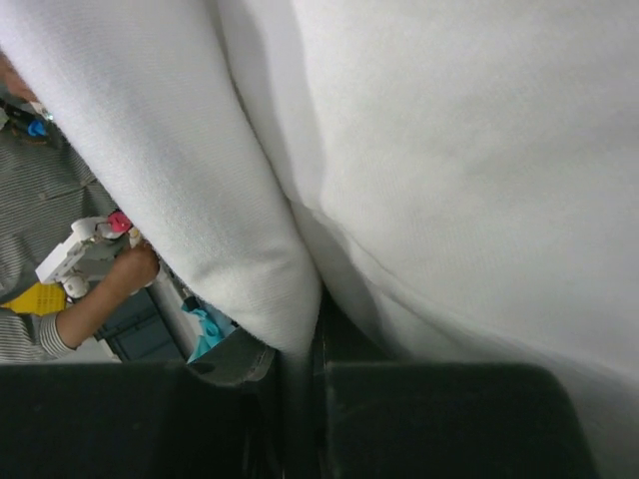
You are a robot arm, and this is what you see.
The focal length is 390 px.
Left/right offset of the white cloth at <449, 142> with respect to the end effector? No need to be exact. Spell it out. Right by three centimetres.
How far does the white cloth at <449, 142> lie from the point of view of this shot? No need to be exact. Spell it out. Seven centimetres.
